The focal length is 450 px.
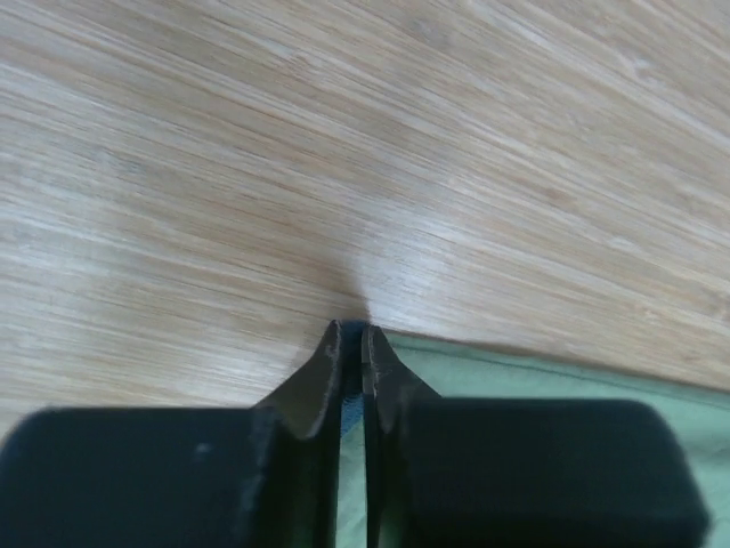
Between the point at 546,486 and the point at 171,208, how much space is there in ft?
0.399

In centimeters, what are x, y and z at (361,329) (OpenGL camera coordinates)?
(-0.2, -1.8, -15.4)

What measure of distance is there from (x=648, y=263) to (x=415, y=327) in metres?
0.094

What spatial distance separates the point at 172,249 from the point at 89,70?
4.9 cm

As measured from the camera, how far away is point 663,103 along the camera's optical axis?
145mm

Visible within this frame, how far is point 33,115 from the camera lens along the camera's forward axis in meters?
0.110

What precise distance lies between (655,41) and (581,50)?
0.083ft

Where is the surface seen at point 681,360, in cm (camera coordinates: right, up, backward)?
(13.9, -3.7, -19.5)

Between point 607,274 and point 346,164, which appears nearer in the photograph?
point 346,164

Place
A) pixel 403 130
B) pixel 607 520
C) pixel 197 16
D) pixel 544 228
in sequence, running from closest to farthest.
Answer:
pixel 607 520, pixel 197 16, pixel 403 130, pixel 544 228

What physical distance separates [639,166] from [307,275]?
11.9 cm

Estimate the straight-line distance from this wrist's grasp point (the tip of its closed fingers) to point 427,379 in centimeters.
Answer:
3.9

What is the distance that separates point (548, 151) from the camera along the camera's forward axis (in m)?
0.143

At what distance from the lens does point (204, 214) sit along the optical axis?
12.8 cm

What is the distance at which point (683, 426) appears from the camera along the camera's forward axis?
0.214 meters

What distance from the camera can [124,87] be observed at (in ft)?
0.368

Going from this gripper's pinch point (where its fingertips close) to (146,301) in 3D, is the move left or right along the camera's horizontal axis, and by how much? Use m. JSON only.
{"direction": "left", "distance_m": 0.063}

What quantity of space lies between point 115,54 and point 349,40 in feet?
0.192

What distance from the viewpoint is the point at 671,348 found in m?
0.191

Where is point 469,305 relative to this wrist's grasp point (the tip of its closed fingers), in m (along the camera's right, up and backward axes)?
(0.040, 0.008, -0.011)

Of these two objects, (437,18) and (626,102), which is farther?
(626,102)

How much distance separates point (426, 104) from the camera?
12.9 centimetres

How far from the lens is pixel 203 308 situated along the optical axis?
0.458 ft

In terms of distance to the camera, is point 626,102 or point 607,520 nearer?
point 607,520

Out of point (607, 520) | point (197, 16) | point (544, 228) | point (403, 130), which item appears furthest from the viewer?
point (544, 228)

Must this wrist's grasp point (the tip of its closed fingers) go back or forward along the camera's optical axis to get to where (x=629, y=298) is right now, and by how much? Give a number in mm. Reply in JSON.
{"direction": "forward", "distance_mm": 25}

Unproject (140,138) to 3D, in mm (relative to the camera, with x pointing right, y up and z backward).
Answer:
(-60, 36, -117)
